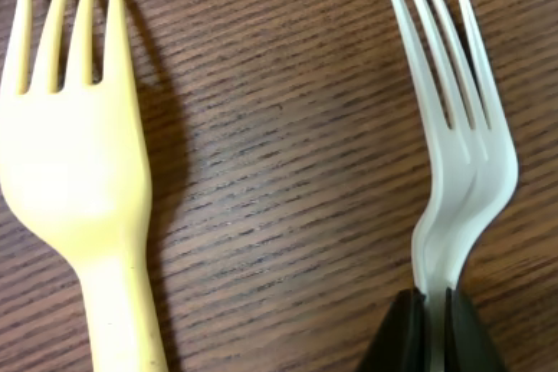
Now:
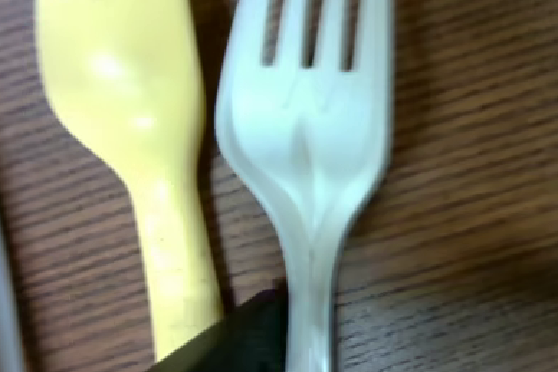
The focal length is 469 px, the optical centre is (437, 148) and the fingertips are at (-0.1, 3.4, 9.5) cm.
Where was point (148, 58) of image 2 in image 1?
[99, 149]
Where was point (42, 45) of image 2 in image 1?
out of view
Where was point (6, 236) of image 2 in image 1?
out of view
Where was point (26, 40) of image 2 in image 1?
out of view
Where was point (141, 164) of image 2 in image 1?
[92, 251]
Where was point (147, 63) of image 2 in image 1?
[98, 154]
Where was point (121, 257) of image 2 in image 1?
[70, 349]
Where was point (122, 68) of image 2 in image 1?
[76, 160]
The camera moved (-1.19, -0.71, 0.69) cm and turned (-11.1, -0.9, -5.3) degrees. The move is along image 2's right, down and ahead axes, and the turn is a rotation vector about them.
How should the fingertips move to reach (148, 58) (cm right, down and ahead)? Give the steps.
Same point in image 1: (99, 149)
Lens distortion: small
Without the rotation = (99, 149) rotated by (11.1, 0.9, 5.3) degrees = (107, 26)
Disparity in x = 107 - 148 = -41 px
Pixels from centre = 107 - 437 = -330 px
Depth = (focal length * move right - pixels from centre * move ahead) / disparity = (469 * (-1.19) - (-330) * 0.69) / (-41) = (-558.11 - (-227.7)) / (-41) = -330.41 / (-41) = 8.1 cm
Right of the camera = (x - centre x) * depth / focal length = (148 - 437) * 8.1 / 469 = -5.0 cm
Down from the camera = (y - centre y) * depth / focal length = (58 - 148) * 8.1 / 469 = -1.6 cm
Offset = (right, down, depth) - fingertips = (-5.0, -1.6, 8.1) - (-0.1, 3.4, 9.5) = (-4.9, -5.0, -1.4) cm
Would the fingertips close on that exact spot? no
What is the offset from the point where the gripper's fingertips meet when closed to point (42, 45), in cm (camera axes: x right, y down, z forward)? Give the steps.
Same point in image 1: out of view, so can't triangulate
Depth ≈ 7.6 cm
Right of the camera = (x - centre x) * depth / focal length = (42 - 437) * 7.6 / 469 = -6.4 cm
Down from the camera = (y - centre y) * depth / focal length = (45 - 148) * 7.6 / 469 = -1.7 cm
Offset = (right, down, depth) - fingertips = (-6.4, -1.7, 7.6) - (-0.1, 3.4, 9.5) = (-6.3, -5.1, -1.9) cm
Would the fingertips close on that exact spot? no
